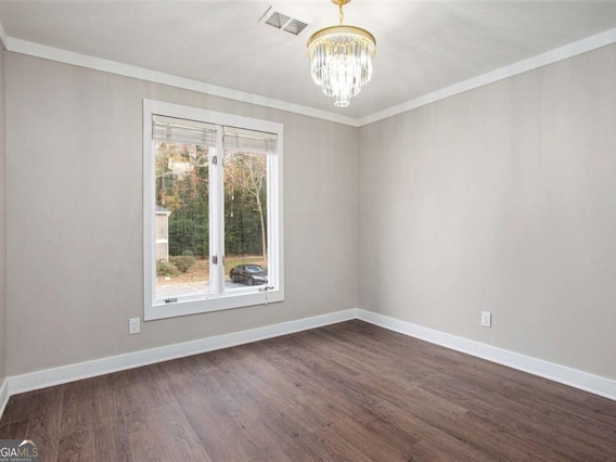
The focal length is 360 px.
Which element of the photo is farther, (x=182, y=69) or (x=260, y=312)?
(x=260, y=312)

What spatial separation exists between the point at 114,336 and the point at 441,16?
3.47 metres

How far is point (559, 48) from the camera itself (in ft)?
8.92

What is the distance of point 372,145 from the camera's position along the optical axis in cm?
448

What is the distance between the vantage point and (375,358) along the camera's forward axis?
131 inches

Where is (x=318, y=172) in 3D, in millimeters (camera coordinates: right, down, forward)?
(129, -700, 4346)

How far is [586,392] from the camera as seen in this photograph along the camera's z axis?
2577 millimetres

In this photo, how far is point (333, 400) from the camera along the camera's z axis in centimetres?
255

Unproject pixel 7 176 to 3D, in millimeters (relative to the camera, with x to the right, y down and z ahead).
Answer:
(-2169, -396, 2670)

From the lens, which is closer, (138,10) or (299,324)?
(138,10)

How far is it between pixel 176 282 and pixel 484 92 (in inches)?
133

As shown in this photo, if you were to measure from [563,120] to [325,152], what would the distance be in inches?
95.7

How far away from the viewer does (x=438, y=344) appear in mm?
3638

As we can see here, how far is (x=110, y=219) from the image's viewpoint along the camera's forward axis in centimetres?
308

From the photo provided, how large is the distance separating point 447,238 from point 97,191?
3226 mm

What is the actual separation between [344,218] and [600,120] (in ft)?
8.88

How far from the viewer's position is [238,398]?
260 centimetres

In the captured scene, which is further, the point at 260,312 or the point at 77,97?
the point at 260,312

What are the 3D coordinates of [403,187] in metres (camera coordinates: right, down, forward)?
(1.09, -0.50, 4.07)

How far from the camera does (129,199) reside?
317 cm

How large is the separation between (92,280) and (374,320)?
3.02 metres

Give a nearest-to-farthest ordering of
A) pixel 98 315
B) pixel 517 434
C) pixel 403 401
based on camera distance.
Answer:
pixel 517 434
pixel 403 401
pixel 98 315

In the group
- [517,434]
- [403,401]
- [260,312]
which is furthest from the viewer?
[260,312]
